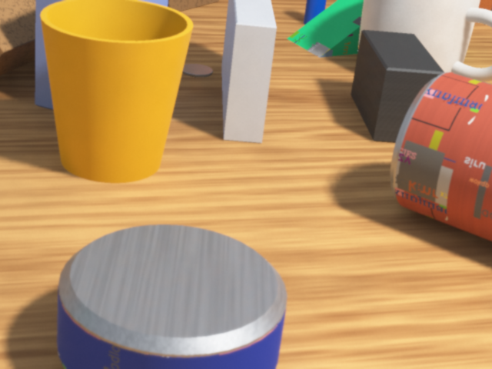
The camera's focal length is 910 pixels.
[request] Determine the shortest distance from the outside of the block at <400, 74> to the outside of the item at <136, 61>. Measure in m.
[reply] Around 0.131 m
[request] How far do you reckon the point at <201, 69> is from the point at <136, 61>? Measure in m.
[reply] Around 0.207 m
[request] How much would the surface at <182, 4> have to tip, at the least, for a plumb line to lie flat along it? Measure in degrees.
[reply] Around 0 degrees
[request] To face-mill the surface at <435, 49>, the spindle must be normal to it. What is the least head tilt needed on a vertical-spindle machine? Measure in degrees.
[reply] Around 87 degrees
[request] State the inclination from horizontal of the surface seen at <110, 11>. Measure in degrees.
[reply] Around 81 degrees
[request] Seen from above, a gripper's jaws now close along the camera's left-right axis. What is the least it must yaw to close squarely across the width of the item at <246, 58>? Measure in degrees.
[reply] Around 5 degrees
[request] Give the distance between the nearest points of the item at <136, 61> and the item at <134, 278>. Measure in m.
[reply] Around 0.096 m
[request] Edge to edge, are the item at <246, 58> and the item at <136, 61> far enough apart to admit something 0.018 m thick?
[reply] Yes
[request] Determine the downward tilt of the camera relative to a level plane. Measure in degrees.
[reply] Around 26 degrees
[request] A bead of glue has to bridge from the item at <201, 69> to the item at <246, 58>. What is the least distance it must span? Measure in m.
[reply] Around 0.006 m
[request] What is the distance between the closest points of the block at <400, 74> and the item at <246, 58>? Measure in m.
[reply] Around 0.067 m
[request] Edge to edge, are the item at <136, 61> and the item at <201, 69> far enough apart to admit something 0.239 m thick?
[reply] No
